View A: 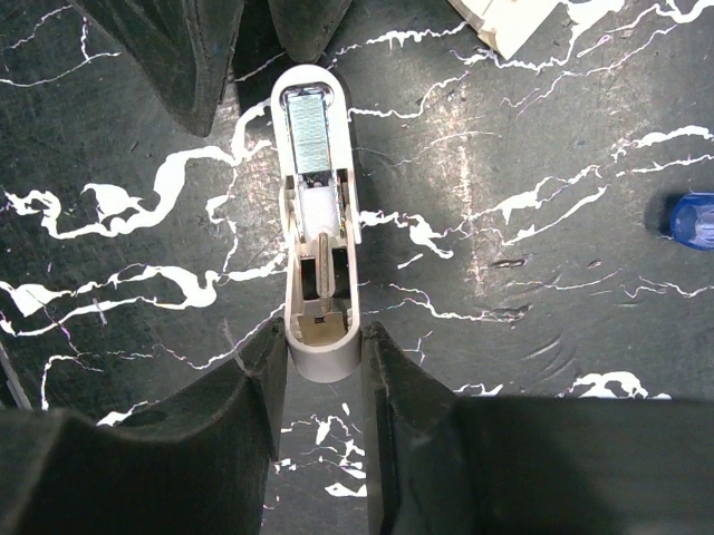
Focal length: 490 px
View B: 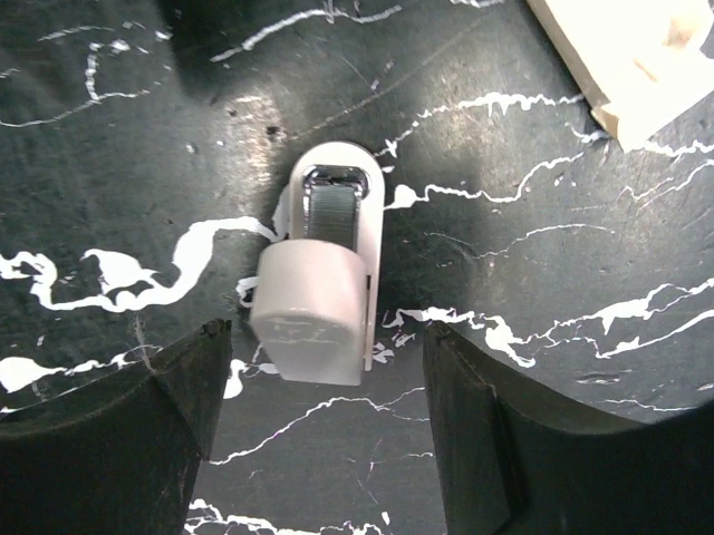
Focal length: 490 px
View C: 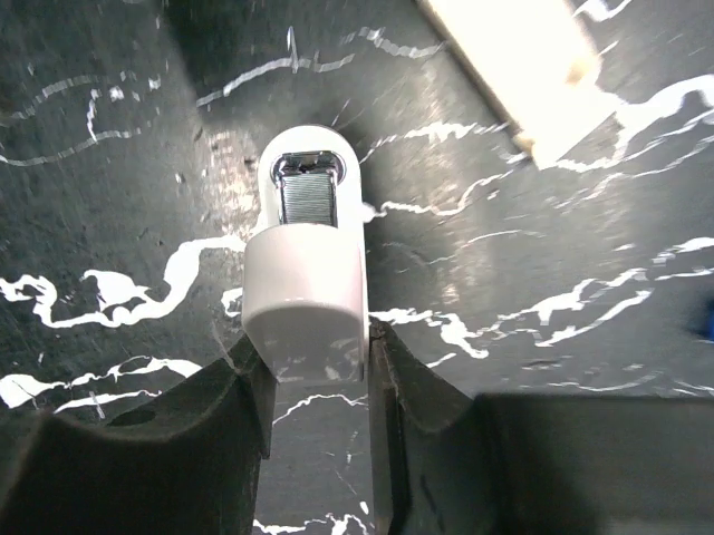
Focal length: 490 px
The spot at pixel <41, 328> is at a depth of 183 mm.
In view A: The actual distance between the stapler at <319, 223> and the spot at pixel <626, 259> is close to 123 mm.
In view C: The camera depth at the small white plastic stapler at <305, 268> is 103 mm.
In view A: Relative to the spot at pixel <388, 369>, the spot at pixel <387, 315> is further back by 106 mm.
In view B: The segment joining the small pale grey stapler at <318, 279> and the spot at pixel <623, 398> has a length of 129 mm.
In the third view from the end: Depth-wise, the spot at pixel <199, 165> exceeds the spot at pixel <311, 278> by 30 mm.
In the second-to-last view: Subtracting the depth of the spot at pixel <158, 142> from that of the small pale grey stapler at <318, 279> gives -56 mm.
